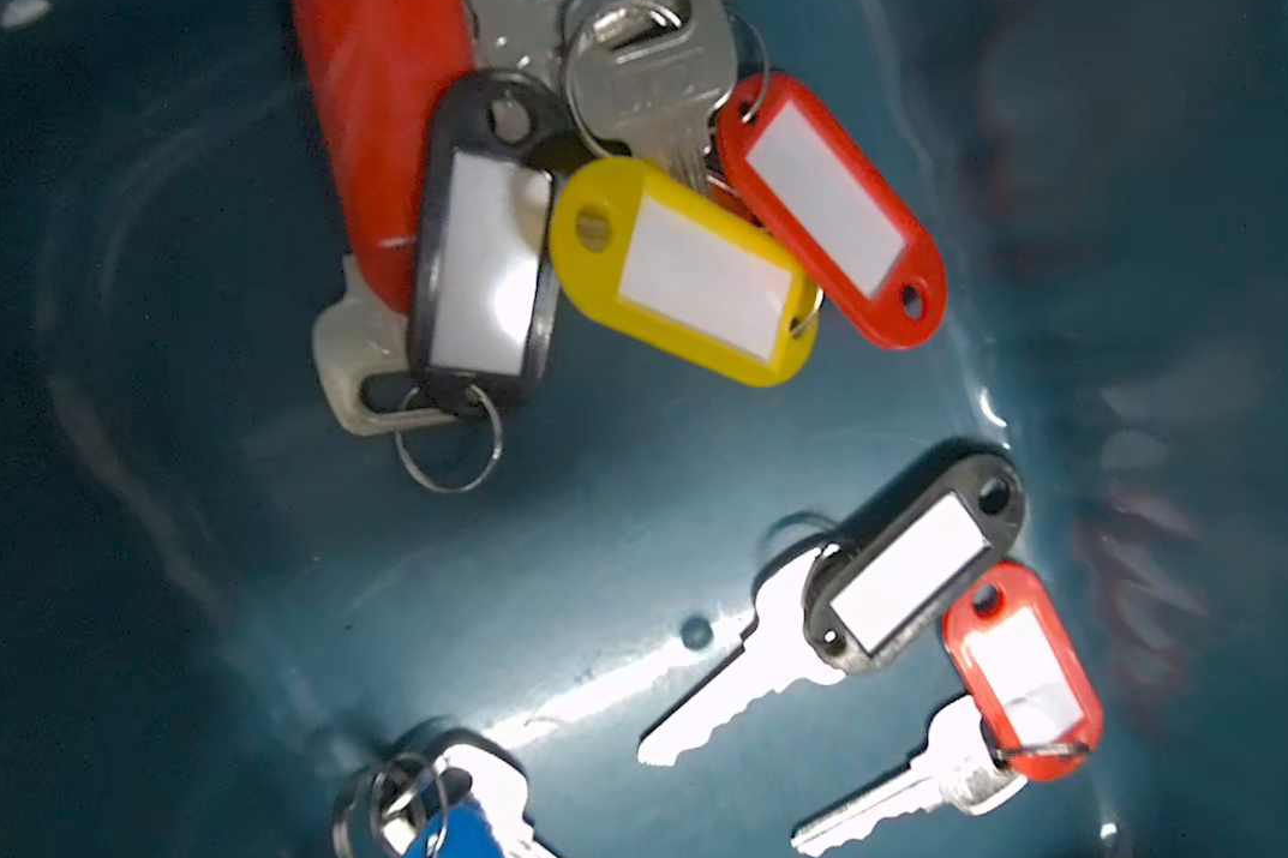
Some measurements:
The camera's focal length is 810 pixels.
Operator: Does a 30 millimetres opening suffice to grasp the red key tag @ 800,173 across its width? Reply YES or NO.
Robot: YES
Operator: Need depth of the white insert @ 704,282 from the camera. A rough figure will do. Say it as you would aloud.
Robot: One hundred twenty-one millimetres
Operator: Can you measure the red key tag @ 800,173 to the white insert @ 704,282? A rough figure will do. Say it as you would aloud.
Robot: Twenty-two millimetres
Operator: Can u tell how long the red key tag @ 800,173 is
A rough figure will do. Say it as you would aloud.
Robot: Forty-eight millimetres
Operator: how long the white insert @ 704,282 is? A rough figure will do. Say it as you would aloud.
Robot: Twenty-six millimetres
